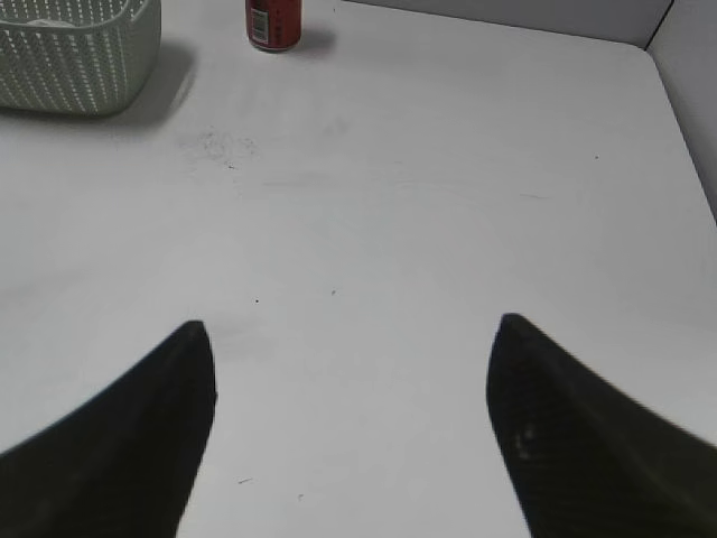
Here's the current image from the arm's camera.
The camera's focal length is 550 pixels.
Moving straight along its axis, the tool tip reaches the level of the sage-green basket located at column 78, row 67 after 34.2 centimetres.
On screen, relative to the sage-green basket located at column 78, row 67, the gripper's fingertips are lower.
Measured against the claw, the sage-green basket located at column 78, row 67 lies left.
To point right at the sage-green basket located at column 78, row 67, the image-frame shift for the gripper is up.
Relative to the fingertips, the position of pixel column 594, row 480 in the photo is lower.
